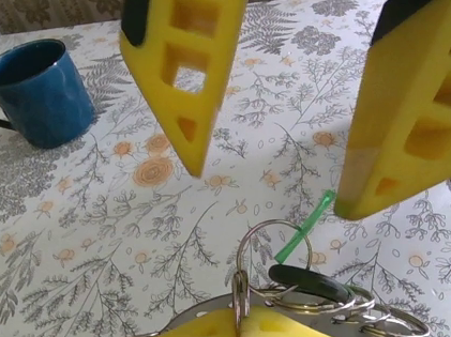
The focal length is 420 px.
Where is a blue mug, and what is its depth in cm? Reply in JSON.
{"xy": [33, 81], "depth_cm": 39.0}
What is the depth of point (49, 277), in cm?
33.1
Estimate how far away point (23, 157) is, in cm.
45.0
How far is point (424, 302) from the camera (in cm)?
26.3
